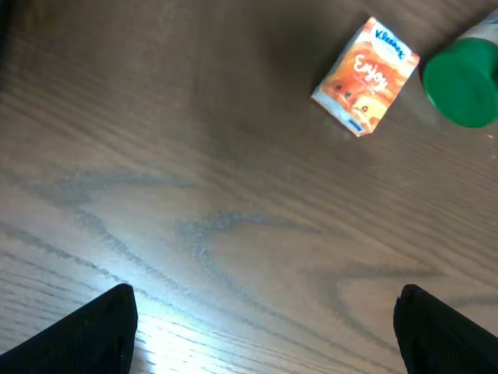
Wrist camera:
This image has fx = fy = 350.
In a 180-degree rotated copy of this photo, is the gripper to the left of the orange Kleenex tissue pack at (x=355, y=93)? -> no
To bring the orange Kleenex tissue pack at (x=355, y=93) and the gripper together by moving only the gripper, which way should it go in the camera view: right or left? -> right
